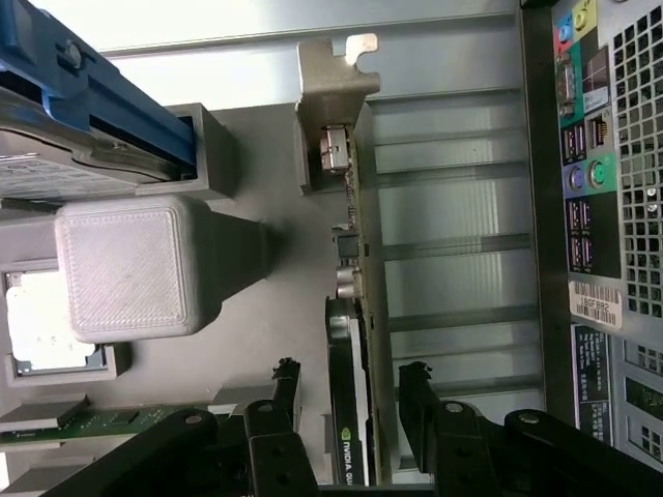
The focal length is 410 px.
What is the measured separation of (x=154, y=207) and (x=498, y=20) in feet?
0.710

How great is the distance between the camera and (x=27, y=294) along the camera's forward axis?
203 millimetres

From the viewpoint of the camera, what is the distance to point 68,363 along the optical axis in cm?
20.6

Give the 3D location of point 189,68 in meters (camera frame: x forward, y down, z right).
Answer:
(0.220, -0.101, -0.077)

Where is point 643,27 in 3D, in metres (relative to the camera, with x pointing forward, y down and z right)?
(0.147, -0.082, 0.114)

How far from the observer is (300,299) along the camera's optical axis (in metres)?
0.220

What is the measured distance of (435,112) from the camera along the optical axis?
218 mm

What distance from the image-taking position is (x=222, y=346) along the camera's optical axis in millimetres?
221

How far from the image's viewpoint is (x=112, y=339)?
0.263ft

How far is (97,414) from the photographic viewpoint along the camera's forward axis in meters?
0.215

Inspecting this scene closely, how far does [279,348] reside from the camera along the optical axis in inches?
8.72

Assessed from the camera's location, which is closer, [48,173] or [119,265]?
[119,265]

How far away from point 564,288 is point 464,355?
0.062 m

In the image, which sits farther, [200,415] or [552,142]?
[552,142]

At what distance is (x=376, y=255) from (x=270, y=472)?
0.149 m

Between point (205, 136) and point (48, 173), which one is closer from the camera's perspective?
point (48, 173)

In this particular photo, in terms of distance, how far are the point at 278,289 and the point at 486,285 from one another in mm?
113

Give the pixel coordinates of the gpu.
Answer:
(346, 342)
